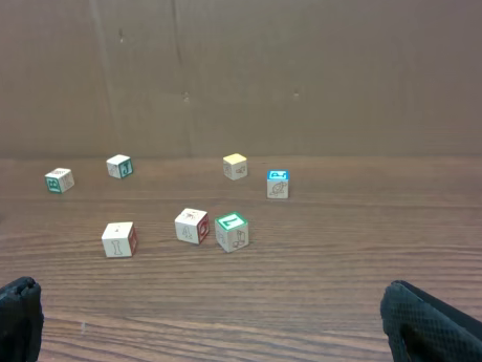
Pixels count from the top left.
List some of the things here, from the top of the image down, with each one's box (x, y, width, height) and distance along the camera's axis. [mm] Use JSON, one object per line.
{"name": "yellow and white block", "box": [223, 153, 25, 27], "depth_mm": 545}
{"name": "green and white block", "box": [107, 154, 26, 24], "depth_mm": 584}
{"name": "green and white block", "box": [45, 168, 29, 25], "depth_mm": 553}
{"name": "blue and white block", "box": [267, 170, 23, 28], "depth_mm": 482}
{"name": "red and white block", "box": [175, 208, 35, 36], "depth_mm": 401}
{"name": "green and white block", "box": [215, 212, 34, 41], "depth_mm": 385}
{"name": "red and white block", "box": [102, 222, 35, 36], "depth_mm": 389}

